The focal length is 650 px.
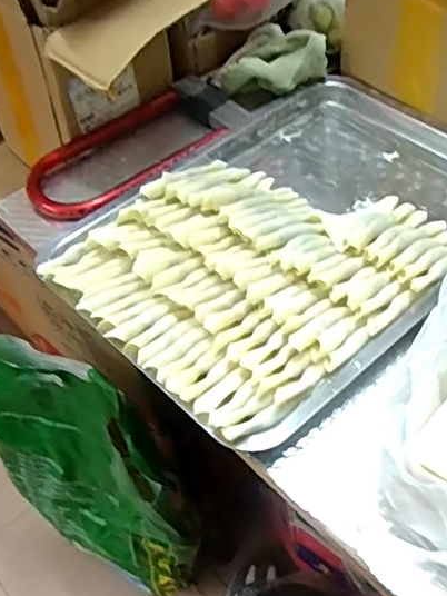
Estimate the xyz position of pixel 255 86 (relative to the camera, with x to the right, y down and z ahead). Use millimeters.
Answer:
(37, -236, 756)

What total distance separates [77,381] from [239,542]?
542 mm

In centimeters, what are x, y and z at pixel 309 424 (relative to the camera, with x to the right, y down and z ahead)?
(6.1, 9.0, 45.1)

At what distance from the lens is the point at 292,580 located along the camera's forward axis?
0.682 metres

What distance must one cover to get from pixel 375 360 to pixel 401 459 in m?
0.115

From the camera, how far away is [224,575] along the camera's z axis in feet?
3.621

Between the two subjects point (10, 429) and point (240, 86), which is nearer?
point (240, 86)

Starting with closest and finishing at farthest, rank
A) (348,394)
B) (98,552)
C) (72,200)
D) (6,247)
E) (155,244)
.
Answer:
1. (348,394)
2. (155,244)
3. (72,200)
4. (6,247)
5. (98,552)

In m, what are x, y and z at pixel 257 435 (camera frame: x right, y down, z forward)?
(0.023, 0.094, 0.436)

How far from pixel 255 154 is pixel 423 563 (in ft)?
1.447

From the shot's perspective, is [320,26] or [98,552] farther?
[98,552]

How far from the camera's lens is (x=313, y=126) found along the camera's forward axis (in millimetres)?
697

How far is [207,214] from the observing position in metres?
0.586

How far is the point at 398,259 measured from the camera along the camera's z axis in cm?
52.1

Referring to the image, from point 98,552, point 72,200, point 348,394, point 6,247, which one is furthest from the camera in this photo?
point 98,552

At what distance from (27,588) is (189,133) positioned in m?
0.836

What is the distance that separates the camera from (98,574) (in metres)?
1.109

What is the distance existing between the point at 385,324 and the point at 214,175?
237mm

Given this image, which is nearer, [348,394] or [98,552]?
[348,394]

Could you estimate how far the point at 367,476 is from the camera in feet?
1.430

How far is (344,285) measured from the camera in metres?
0.502

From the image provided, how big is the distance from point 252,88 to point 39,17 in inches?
9.47

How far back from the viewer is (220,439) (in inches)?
17.00
